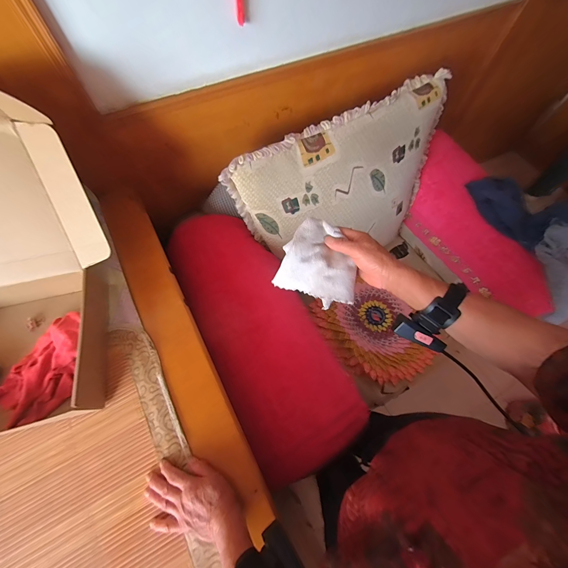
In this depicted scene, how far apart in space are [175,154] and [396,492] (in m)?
0.813

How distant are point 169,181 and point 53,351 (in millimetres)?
510

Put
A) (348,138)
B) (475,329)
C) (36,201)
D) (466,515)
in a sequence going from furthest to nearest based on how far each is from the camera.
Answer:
(348,138) > (36,201) > (475,329) > (466,515)

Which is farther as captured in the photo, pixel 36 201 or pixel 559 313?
pixel 559 313

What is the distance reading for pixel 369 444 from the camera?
915mm

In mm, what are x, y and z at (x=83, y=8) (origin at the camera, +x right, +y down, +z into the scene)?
(-320, -442, 435)

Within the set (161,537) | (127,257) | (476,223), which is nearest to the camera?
(161,537)

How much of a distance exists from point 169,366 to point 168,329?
7.4 centimetres

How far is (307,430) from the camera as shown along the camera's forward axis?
611 millimetres

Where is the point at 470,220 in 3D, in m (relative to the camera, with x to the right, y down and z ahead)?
(0.585, -0.200, 0.852)

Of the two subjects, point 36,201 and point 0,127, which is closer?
point 0,127

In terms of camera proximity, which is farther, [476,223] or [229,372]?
[476,223]

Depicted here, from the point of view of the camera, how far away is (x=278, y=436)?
0.588 metres

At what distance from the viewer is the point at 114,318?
0.564 metres

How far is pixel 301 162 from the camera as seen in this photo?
69.3 centimetres

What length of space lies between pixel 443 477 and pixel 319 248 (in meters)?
0.298

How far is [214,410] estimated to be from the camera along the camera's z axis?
49.3cm

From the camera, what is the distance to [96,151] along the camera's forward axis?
1.975 ft

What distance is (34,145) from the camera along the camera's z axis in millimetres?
442

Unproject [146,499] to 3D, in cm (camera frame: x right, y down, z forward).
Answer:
(-22.5, 35.3, 44.5)

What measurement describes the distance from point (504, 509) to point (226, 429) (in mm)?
400

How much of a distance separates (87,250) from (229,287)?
309 mm

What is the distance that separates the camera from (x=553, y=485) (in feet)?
0.589
